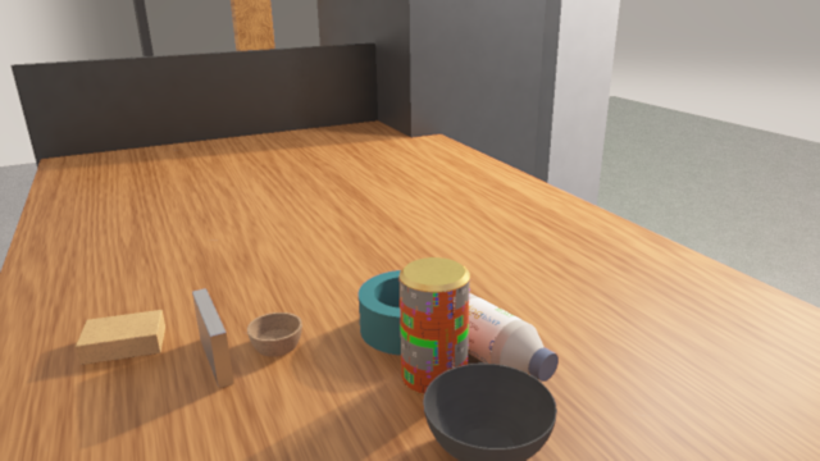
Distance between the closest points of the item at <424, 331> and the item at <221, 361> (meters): 0.168
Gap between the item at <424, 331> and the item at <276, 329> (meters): 0.121
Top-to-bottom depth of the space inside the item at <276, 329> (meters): 0.019
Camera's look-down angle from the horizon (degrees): 23
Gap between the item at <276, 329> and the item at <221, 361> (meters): 0.029
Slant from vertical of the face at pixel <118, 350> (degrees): 0
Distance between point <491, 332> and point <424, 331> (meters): 0.083
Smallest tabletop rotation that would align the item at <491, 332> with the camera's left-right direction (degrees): 50
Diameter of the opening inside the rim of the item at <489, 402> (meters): 0.107
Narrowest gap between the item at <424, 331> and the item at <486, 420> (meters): 0.021
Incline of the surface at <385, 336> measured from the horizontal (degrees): 90
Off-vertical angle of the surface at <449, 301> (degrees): 0
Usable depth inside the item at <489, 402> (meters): 0.047
